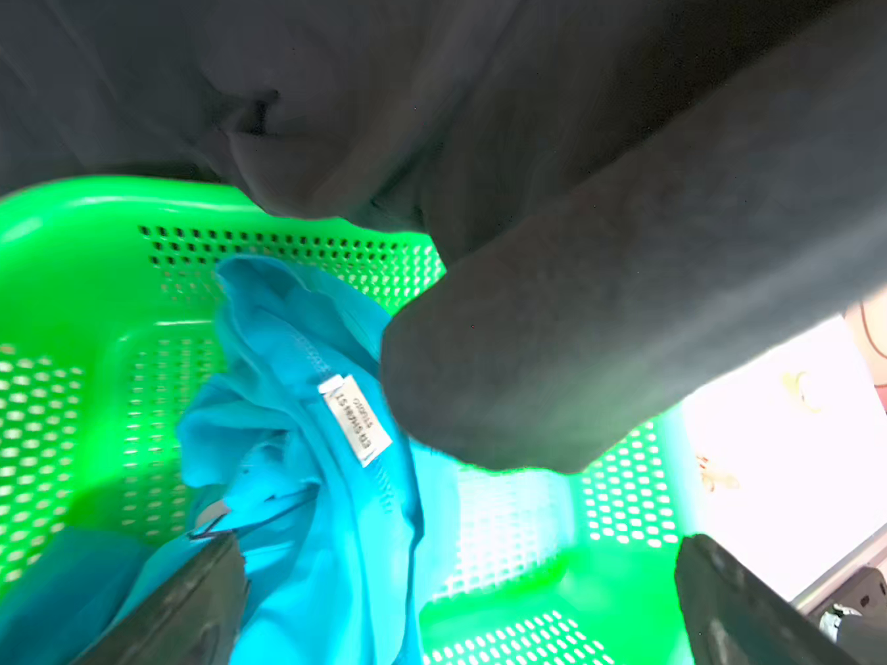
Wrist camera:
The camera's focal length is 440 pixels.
(1) How far does the turquoise t-shirt located at (314, 466) sit from the gripper fingertips?
Solution: 11.0 cm
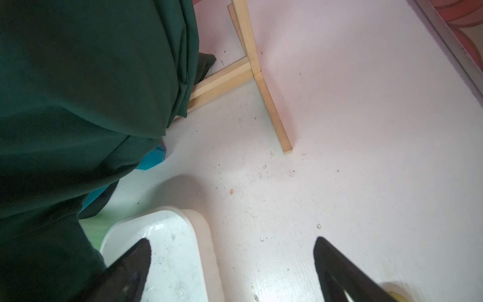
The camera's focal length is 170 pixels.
(2) How far does the white tray located at (203, 234) sit from the gripper fingertips?
Solution: 16.0 cm
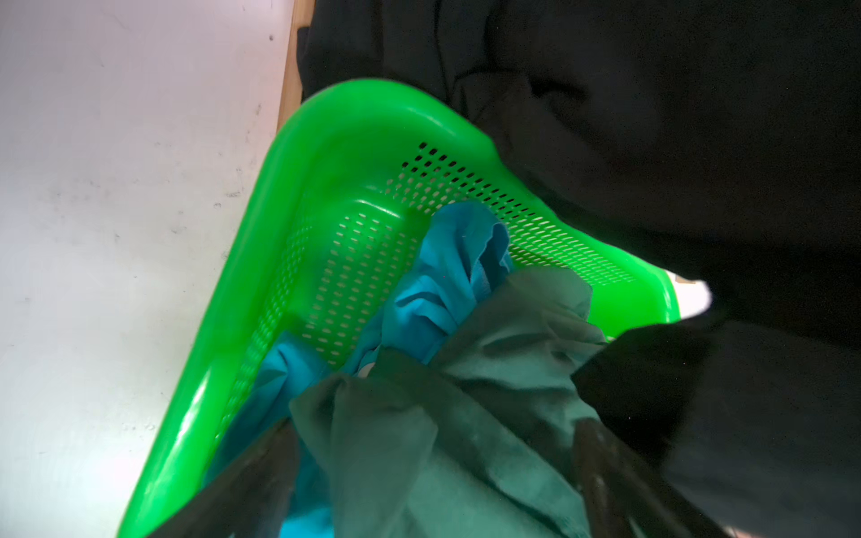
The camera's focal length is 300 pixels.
(3) How far does the green basket located at (326, 154) sit from the gripper fingertips?
Solution: 12.9 cm
